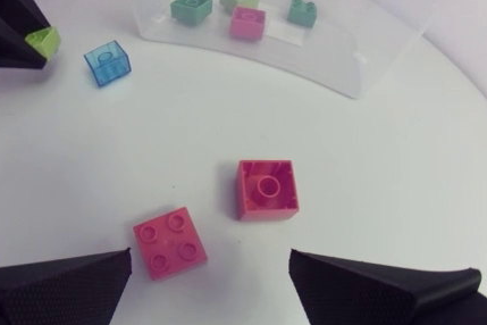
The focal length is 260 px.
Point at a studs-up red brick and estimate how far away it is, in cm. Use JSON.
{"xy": [169, 240], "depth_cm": 13.4}
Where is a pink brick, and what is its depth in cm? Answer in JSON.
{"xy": [246, 22], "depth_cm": 17.3}
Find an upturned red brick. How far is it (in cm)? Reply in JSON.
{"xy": [266, 188], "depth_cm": 15.0}
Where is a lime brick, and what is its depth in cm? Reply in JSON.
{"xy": [45, 44], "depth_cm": 15.3}
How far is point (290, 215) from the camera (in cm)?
14.4
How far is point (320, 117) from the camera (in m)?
0.192
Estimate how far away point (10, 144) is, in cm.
17.2
